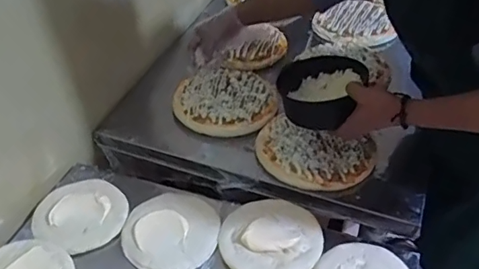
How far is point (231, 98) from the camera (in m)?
0.967
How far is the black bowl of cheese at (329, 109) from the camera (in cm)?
82.3
